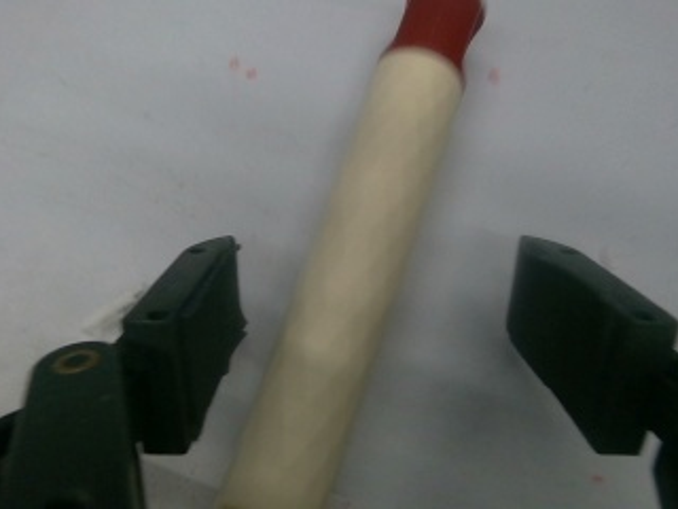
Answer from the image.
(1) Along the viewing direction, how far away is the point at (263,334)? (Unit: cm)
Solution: 11.6 cm
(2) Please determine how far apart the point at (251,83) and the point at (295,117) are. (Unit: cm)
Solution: 1.9 cm
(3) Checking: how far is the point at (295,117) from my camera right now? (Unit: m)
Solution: 0.138 m
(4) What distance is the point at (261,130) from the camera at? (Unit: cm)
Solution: 13.6 cm
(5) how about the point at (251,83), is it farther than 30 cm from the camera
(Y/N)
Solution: N
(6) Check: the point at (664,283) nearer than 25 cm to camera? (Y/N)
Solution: Y
